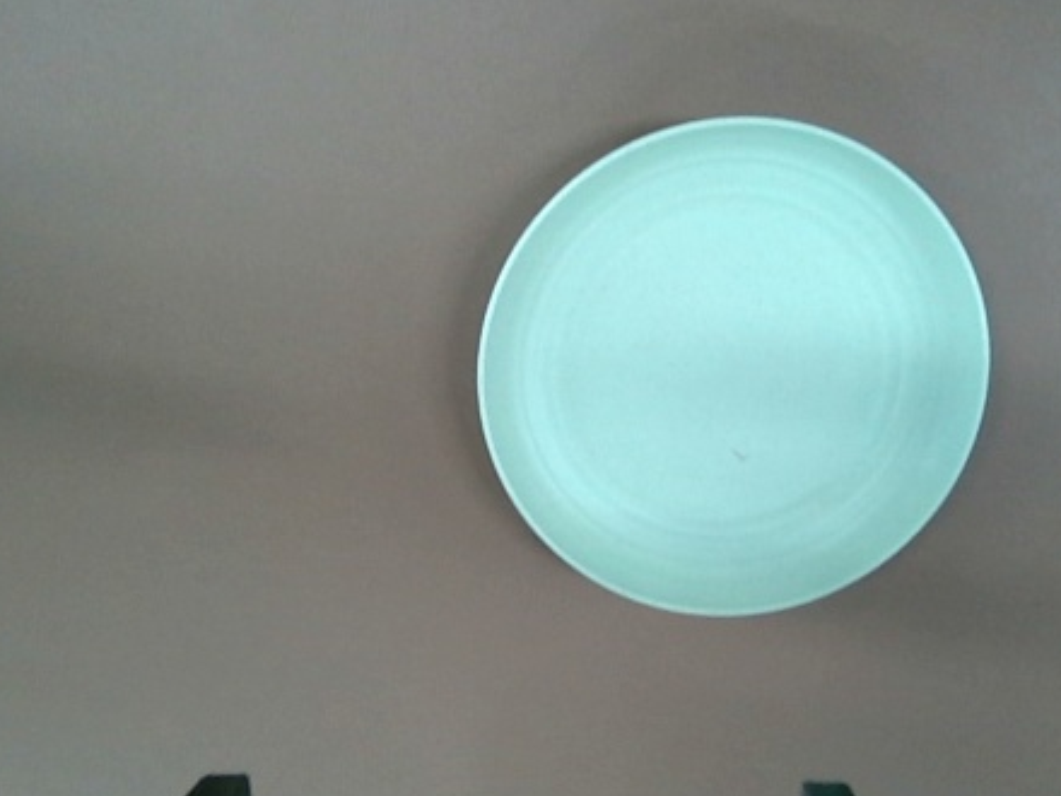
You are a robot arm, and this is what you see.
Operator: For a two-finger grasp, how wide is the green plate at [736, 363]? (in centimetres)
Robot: Something like 22.5 centimetres.
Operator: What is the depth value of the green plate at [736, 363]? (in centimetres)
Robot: Maybe 42.5 centimetres.
